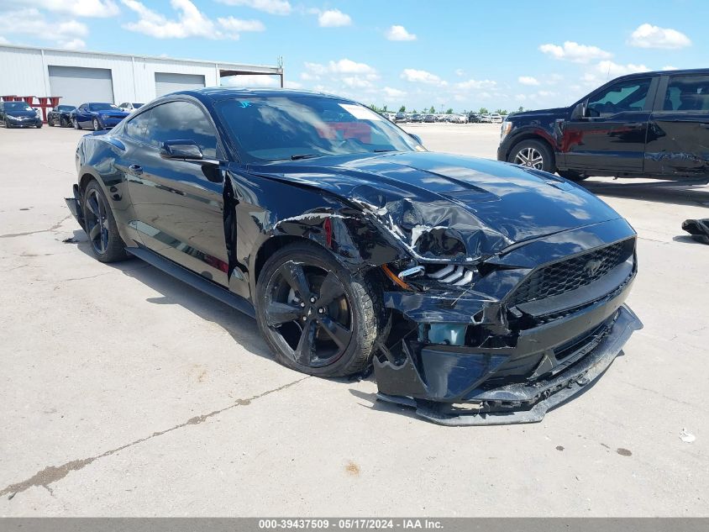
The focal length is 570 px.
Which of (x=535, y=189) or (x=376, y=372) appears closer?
(x=376, y=372)

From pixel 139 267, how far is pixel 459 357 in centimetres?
378

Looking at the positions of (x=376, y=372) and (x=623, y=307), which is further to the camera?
(x=623, y=307)

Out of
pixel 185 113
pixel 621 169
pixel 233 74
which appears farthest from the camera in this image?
pixel 233 74

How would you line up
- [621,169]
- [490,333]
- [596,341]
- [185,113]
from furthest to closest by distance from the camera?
[621,169], [185,113], [596,341], [490,333]

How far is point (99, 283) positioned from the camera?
4818mm

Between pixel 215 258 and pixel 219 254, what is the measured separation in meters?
0.07

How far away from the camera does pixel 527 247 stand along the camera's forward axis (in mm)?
2564

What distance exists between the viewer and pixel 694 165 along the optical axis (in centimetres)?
823

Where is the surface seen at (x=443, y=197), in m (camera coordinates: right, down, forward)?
(0.43, -0.33, 2.76)

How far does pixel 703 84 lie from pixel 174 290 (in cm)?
795

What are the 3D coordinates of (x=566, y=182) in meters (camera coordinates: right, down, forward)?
(1.36, -0.53, 3.63)

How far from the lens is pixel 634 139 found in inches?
342

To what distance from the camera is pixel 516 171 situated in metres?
3.61

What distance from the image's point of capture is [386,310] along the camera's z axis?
2.79 metres

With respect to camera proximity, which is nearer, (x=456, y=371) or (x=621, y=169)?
(x=456, y=371)

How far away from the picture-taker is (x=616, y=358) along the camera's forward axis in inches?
134

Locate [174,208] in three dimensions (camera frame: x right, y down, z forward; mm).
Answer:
(-1273, -403, 4013)

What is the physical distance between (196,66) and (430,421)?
61.3m

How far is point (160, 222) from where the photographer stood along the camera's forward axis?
13.9ft

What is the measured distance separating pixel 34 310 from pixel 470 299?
10.9 feet

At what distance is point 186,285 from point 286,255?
2082 mm

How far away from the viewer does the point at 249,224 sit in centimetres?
326
